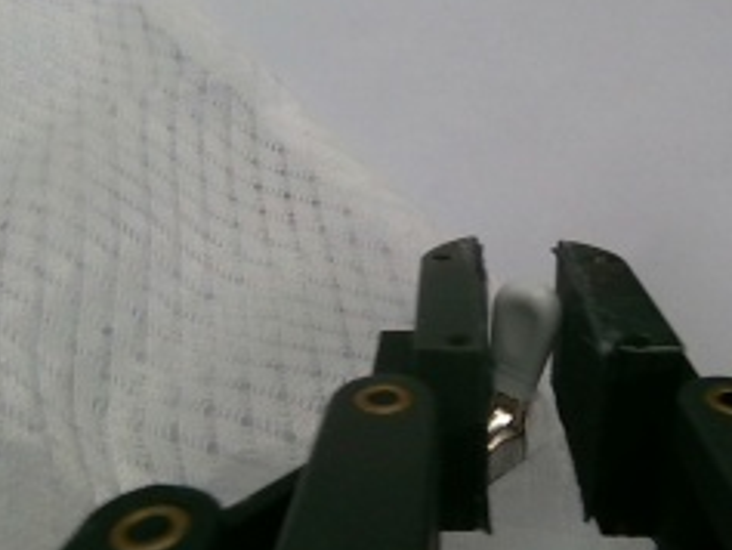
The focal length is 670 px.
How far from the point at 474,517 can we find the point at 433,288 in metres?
0.032

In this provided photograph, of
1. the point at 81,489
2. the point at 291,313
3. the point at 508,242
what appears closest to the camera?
the point at 81,489

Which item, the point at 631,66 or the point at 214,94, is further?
the point at 631,66

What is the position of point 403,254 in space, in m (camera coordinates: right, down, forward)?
(0.011, -0.005, 0.182)

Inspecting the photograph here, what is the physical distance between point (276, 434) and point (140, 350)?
3.4 cm

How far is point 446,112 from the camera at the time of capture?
0.702 feet

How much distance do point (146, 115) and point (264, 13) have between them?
0.182 ft

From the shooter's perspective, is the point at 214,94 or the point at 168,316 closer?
the point at 168,316

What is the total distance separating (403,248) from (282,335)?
43 millimetres

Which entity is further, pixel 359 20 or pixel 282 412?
pixel 359 20

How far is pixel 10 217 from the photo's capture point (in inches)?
6.16

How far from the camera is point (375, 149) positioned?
19.8 centimetres

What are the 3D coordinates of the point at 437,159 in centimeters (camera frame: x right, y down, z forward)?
(2.2, -3.5, 20.3)

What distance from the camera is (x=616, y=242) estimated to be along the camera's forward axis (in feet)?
0.687

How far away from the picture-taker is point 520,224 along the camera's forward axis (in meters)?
0.201

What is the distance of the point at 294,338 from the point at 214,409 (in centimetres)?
2.4

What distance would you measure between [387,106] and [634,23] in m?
0.139

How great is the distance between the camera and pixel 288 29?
0.211 meters

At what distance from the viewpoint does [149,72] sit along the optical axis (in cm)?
18.6

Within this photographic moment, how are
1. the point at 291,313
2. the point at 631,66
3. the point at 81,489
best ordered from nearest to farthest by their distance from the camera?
the point at 81,489 < the point at 291,313 < the point at 631,66

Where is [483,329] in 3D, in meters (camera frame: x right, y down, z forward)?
(0.015, 0.007, 0.086)

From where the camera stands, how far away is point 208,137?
182mm

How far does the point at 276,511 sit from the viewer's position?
72 millimetres
